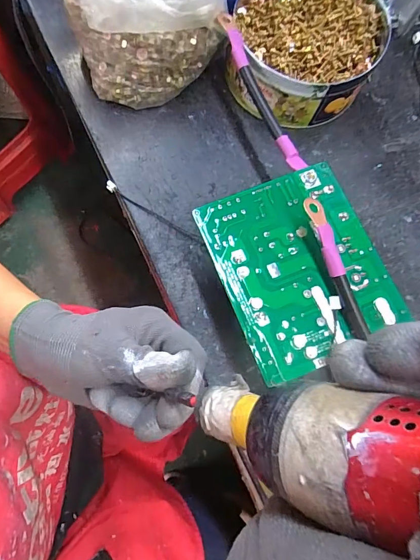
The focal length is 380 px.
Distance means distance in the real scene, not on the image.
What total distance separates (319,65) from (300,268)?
0.219m

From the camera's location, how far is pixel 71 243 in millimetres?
1166

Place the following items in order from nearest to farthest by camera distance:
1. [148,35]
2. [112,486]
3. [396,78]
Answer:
1. [148,35]
2. [396,78]
3. [112,486]

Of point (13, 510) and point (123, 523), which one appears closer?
point (13, 510)

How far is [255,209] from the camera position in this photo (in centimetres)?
31.4

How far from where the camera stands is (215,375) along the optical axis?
13.52 inches

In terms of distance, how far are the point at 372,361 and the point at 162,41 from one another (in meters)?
0.352

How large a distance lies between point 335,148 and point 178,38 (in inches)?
7.64

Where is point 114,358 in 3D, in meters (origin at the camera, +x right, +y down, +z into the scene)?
(-0.057, 0.045, 0.212)

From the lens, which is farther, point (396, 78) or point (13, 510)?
point (396, 78)

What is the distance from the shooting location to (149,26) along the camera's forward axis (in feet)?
1.103

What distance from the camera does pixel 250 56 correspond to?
1.201ft

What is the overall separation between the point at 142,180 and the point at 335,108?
20.9cm

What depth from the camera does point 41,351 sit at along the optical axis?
22.9 cm

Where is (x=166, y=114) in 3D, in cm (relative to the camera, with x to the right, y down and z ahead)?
(-5.0, -18.1, 40.8)

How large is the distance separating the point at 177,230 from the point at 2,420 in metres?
0.222

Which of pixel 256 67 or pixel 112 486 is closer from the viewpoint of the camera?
pixel 256 67

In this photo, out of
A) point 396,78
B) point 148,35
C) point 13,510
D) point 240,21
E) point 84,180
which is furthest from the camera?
point 84,180

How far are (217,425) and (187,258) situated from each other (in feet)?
0.756

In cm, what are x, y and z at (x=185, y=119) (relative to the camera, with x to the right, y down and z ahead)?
(-2.9, -17.4, 40.7)

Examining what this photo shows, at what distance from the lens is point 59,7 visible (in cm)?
43.0

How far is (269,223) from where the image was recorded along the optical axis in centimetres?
31.2

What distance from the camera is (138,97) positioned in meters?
0.390
